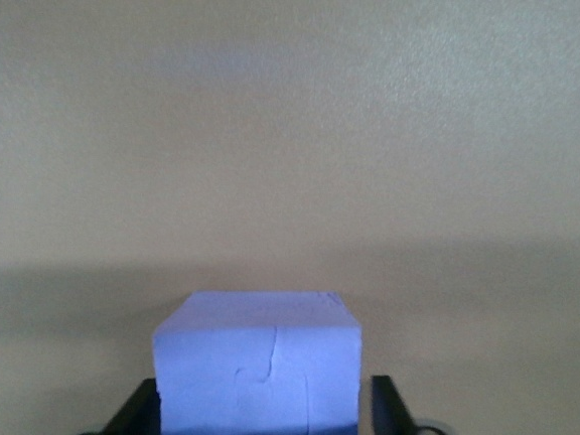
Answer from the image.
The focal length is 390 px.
| gripper translation to the purple block at (x=258, y=368) (inches; positive means right and down and forward) | [0.0, -1.1, -1.7] |
